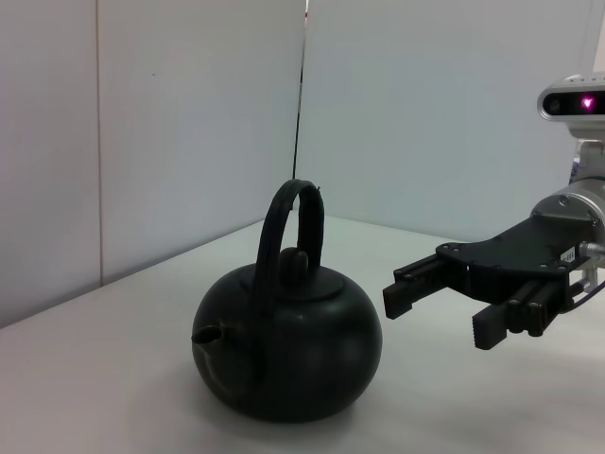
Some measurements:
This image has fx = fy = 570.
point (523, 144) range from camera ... 789 mm
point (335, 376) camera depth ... 363 mm
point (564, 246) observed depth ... 356 mm
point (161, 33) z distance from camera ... 611 mm
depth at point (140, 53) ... 590 mm
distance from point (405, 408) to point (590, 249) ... 166 mm
